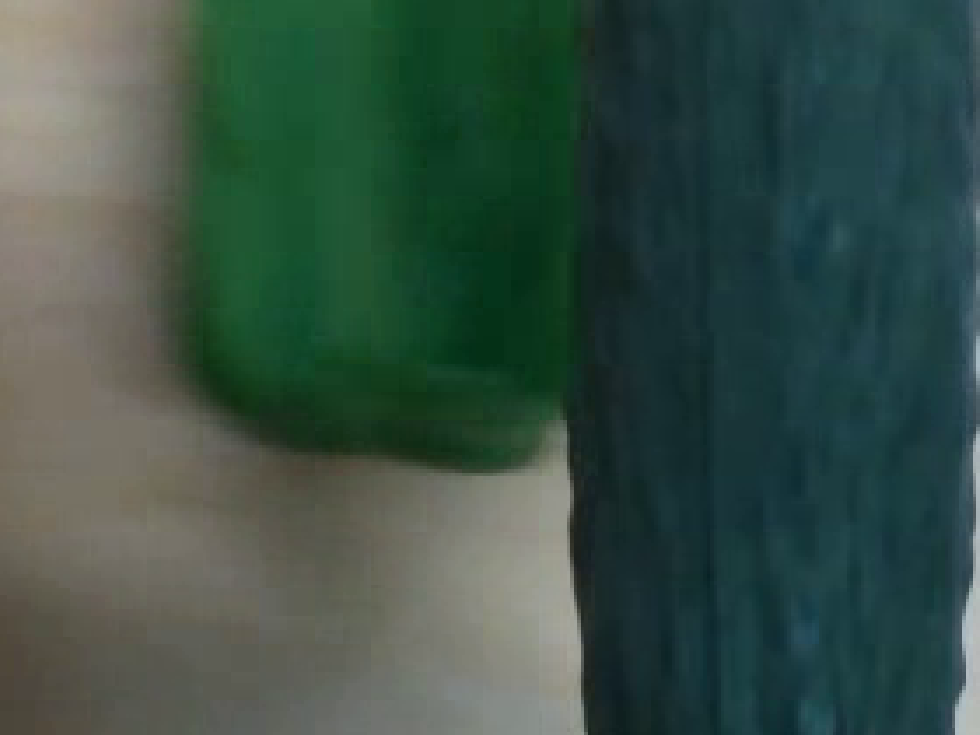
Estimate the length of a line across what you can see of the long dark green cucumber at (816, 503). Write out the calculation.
True span ≈ 3.3 cm
Endpoints: (577, 499), (972, 506)
Apparent span = √((972 - 577)² + (506 - 499)²) = 395 px
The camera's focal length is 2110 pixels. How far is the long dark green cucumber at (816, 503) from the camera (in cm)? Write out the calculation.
Distance from the camera = focal length × true span / apparent span = 2110 × 3.3 / 395 = 17.6 cm
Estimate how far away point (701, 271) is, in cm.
16.9
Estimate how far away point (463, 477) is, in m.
0.33
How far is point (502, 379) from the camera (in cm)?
28.0
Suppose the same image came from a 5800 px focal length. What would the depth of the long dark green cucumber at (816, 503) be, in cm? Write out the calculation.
Distance from the camera = focal length × true span / apparent span = 5800 × 3.3 / 395 = 48.5 cm
